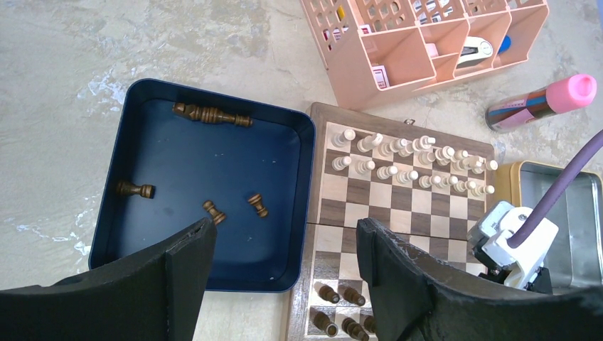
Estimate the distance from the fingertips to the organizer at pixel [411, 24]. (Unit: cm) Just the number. 31.3
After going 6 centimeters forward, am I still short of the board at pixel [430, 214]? Yes
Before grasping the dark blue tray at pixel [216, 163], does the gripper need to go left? Yes
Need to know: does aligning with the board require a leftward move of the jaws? No
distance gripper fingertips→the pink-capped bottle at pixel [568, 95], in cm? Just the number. 41.9
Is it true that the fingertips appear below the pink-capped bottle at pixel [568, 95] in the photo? Yes
